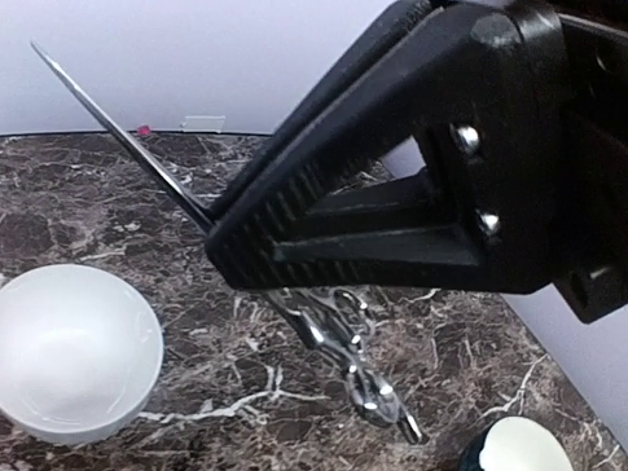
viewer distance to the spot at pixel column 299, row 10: 56.1 cm
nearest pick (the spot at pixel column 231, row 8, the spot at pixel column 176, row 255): The spot at pixel column 176, row 255
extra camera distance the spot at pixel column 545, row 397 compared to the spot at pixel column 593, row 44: 40.2 cm
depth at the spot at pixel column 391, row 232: 10.7 cm
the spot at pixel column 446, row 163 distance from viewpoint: 9.5 cm
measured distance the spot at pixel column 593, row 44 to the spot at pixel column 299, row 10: 57.6 cm
